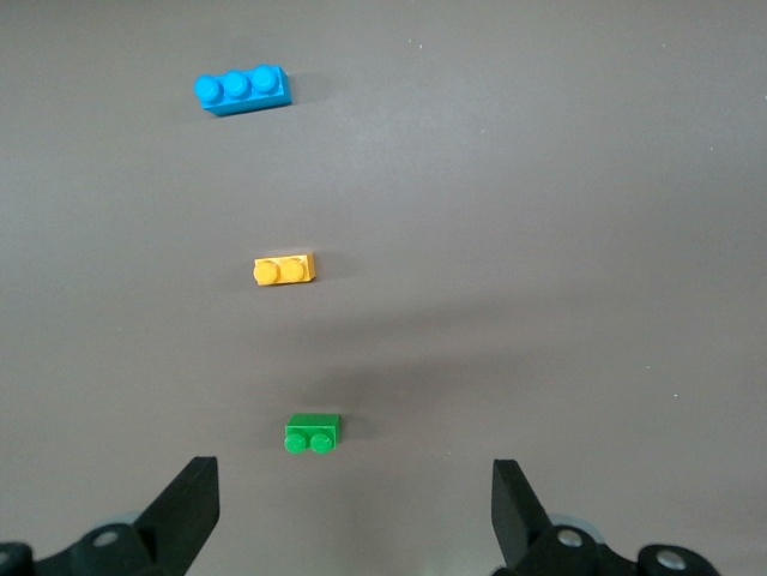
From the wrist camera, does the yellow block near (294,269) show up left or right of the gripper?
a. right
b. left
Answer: b.
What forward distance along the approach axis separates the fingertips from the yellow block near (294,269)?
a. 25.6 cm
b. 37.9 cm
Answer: b.
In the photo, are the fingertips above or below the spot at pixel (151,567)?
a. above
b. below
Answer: a.
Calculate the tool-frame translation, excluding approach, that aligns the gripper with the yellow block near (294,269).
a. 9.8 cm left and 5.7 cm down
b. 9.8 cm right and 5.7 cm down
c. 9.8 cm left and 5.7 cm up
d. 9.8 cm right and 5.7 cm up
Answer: c.
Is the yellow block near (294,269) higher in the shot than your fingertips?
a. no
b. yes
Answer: b.
